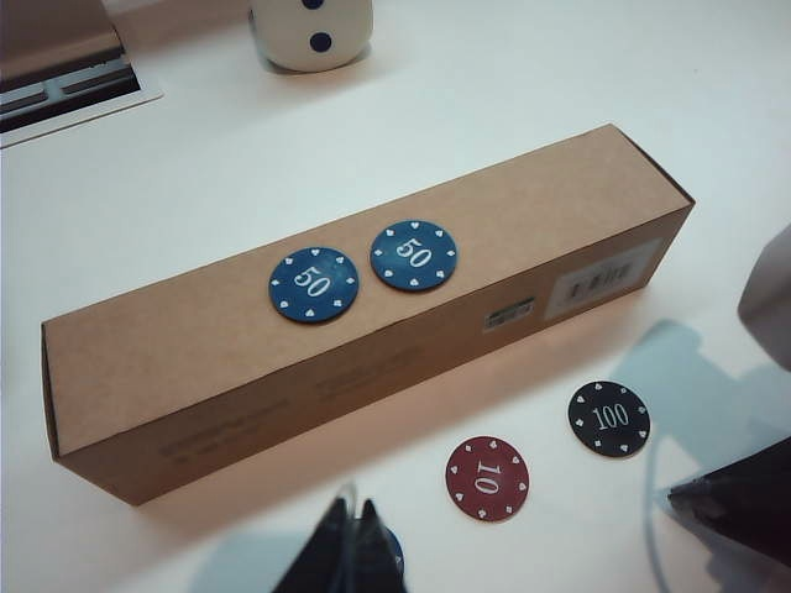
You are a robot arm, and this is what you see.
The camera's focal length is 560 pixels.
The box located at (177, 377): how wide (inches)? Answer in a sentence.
A grasp on the box located at (177, 377) requires a jaw opening of about 3.5 in.

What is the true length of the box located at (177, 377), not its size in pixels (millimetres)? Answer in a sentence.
Physically, the box located at (177, 377) is about 290 mm in length.

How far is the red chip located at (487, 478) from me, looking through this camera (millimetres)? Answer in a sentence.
The red chip located at (487, 478) appears at a camera distance of 262 mm.

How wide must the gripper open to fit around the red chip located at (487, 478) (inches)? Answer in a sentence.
A gripper closing on the red chip located at (487, 478) needs an opening of about 1.5 in.

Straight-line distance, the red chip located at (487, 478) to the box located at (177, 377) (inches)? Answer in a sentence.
Taking depth into account, the red chip located at (487, 478) and the box located at (177, 377) are 5.7 in apart.

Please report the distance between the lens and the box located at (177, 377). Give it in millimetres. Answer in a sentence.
In this image, the depth of the box located at (177, 377) is roughly 221 mm.

